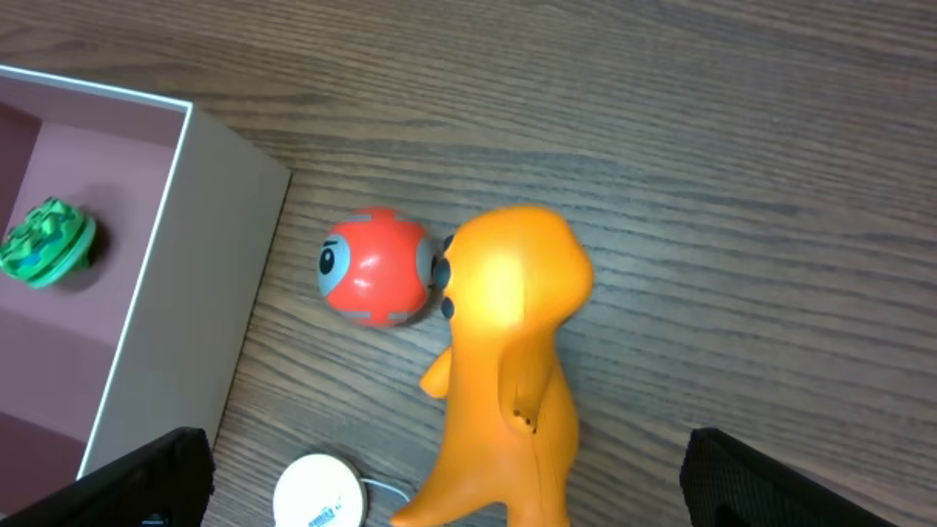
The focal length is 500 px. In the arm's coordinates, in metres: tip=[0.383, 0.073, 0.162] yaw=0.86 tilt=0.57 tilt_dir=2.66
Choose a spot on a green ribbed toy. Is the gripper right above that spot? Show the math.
Green ribbed toy: at (40, 253)
Spot straight below the gripper: (480, 394)
Gap right in the picture ≈ -0.245 m
Gap up in the picture ≈ 0.068 m
Picture right, in the arm's axes = (cos(yaw), sin(yaw)) = (cos(0.86), sin(0.86)) = (0.652, 0.758)
Picture up, in the arm's axes = (-sin(yaw), cos(yaw)) = (-0.758, 0.652)
Move = gap right * picture right + gap up * picture up = -0.245 * (0.652, 0.758) + 0.068 * (-0.758, 0.652) = (-0.211, -0.141) m
Target = tip + move = (0.383, 0.073) + (-0.211, -0.141) = (0.172, -0.068) m
Length of the move = sqrt((-0.211)^2 + (-0.141)^2) = 0.254 m
Lined up (within 0.02 m)? 0.254 >= 0.02, so no
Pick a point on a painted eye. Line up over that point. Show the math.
Painted eye: at (336, 253)
Spot straight below the gripper: (480, 394)
Gap right in the picture ≈ -0.066 m
Gap up in the picture ≈ 0.061 m
Picture right, in the arm's axes = (cos(yaw), sin(yaw)) = (cos(0.86), sin(0.86)) = (0.652, 0.758)
Picture up, in the arm's axes = (-sin(yaw), cos(yaw)) = (-0.758, 0.652)
Move = gap right * picture right + gap up * picture up = -0.066 * (0.652, 0.758) + 0.061 * (-0.758, 0.652) = (-0.089, -0.010) m
Target = tip + move = (0.383, 0.073) + (-0.089, -0.010) = (0.294, 0.063) m
Length of the move = sqrt((-0.089)^2 + (-0.010)^2) = 0.090 m
Already lined up (within 0.02 m)? 0.090 >= 0.02, so no
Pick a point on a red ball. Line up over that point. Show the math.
Red ball: at (376, 261)
Spot straight below the gripper: (480, 394)
Gap right in the picture ≈ -0.047 m
Gap up in the picture ≈ 0.056 m
Picture right, in the arm's axes = (cos(yaw), sin(yaw)) = (cos(0.86), sin(0.86)) = (0.652, 0.758)
Picture up, in the arm's axes = (-sin(yaw), cos(yaw)) = (-0.758, 0.652)
Move = gap right * picture right + gap up * picture up = -0.047 * (0.652, 0.758) + 0.056 * (-0.758, 0.652) = (-0.073, 0.001) m
Target = tip + move = (0.383, 0.073) + (-0.073, 0.001) = (0.310, 0.074) m
Length of the move = sqrt((-0.073)^2 + 0.001^2) = 0.073 m
Already lined up (within 0.02 m)? 0.073 >= 0.02, so no
